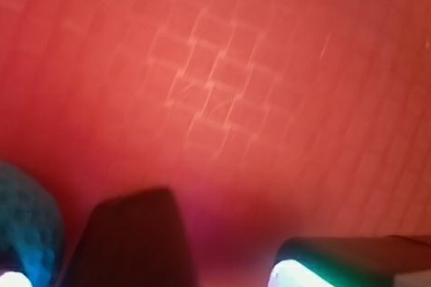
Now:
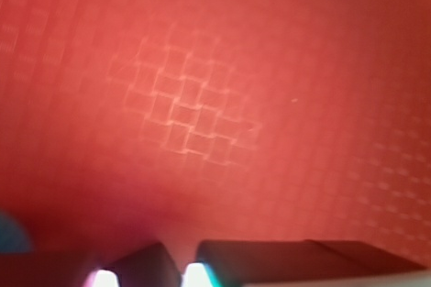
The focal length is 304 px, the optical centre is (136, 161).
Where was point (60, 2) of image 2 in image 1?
out of view
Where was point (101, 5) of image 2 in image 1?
out of view
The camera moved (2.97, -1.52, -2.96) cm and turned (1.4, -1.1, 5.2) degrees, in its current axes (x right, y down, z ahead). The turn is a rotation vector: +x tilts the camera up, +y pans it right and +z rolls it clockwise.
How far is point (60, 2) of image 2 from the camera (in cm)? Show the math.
Match in image 1: out of view, so can't triangulate
Depth by eye ≈ 10.8 cm
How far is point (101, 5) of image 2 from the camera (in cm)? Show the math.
Match in image 1: out of view, so can't triangulate
Depth by eye ≈ 11.0 cm
